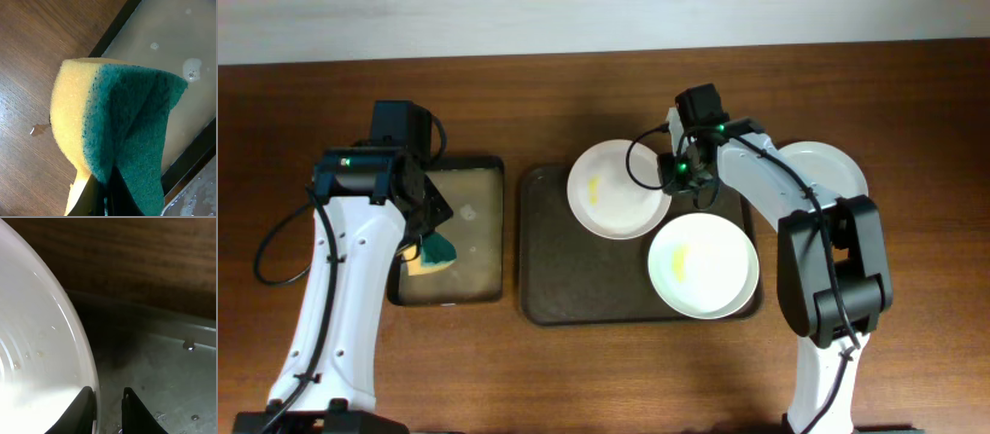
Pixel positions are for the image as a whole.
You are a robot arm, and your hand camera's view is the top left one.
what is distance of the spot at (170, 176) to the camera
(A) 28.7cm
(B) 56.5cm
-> A
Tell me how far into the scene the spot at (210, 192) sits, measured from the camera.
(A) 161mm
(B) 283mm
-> B
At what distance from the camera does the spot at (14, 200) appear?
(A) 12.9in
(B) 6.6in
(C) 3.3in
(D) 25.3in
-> A
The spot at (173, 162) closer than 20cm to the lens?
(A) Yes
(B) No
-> B
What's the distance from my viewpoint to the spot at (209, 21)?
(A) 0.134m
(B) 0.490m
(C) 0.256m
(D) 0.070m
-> C
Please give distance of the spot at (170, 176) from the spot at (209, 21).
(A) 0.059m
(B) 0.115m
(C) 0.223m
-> C
